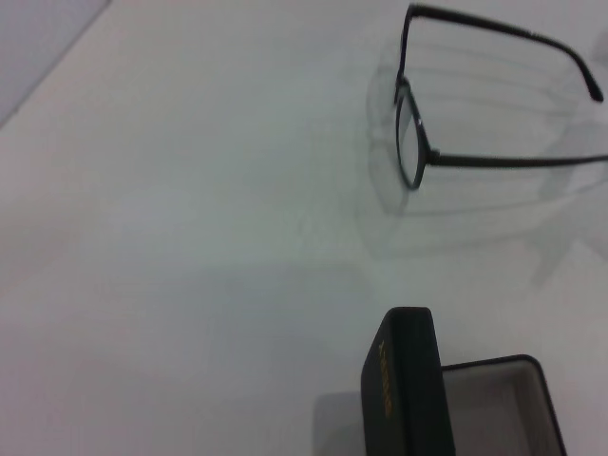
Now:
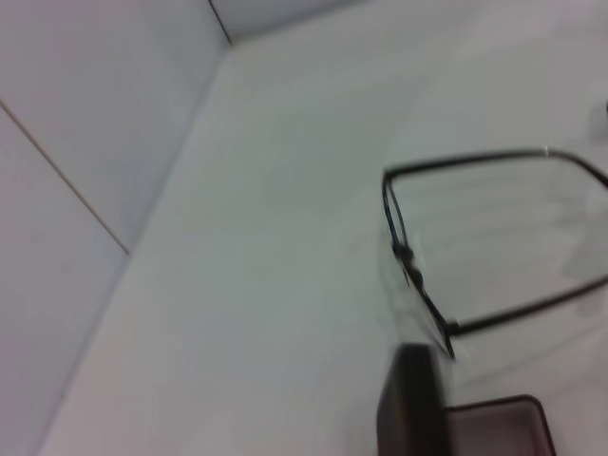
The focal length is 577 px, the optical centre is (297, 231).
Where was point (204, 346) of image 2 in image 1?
[177, 118]
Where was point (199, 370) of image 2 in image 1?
[167, 138]
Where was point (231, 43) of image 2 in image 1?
out of view
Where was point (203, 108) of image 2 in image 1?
out of view
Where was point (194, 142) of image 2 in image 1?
out of view
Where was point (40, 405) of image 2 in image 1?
out of view
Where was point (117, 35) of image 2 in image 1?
out of view
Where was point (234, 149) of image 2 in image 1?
out of view
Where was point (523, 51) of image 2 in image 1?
out of view
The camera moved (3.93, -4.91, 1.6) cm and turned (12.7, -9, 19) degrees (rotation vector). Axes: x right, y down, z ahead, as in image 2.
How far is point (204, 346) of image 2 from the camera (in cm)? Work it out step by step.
Match in image 1: (177, 118)
Lens distortion: small
With the camera's turn undone = (177, 118) rotated by (-12.7, 9, -19) degrees = (261, 275)
Parallax in y = 275 − 346 = -71 px
Pixels from centre = 275 − 231 = 44 px
Depth = (focal length × move down − pixels from centre × move ahead) ÷ parallax = (577 × (-4.91) − 44 × 1.6) ÷ (-71) = (-2833.07 − 70.4) ÷ (-71) = -2903.47 ÷ (-71) = 40.9 cm
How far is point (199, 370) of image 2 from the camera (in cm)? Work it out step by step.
Match in image 1: (167, 138)
Lens distortion: small
With the camera's turn undone = (167, 138) rotated by (-12.7, 9, -19) degrees = (257, 297)
Parallax in y = 297 − 370 = -73 px
Pixels from centre = 297 − 231 = 66 px
Depth = (focal length × move down − pixels from centre × move ahead) ÷ parallax = (577 × (-4.91) − 66 × 1.6) ÷ (-73) = (-2833.07 − 105.6) ÷ (-73) = -2938.67 ÷ (-73) = 40.3 cm
